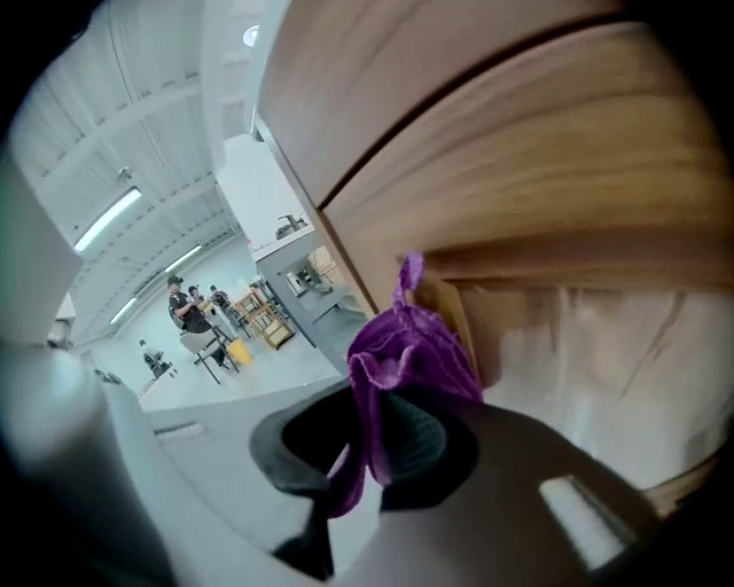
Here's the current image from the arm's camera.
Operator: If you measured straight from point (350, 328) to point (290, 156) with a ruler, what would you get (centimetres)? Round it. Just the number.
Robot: 103
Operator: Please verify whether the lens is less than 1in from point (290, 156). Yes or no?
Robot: No
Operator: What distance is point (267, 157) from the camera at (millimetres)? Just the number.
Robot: 2547
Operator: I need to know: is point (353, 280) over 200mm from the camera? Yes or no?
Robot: No
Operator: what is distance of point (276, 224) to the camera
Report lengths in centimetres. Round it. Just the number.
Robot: 271
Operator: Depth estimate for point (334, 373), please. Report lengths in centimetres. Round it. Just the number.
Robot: 105
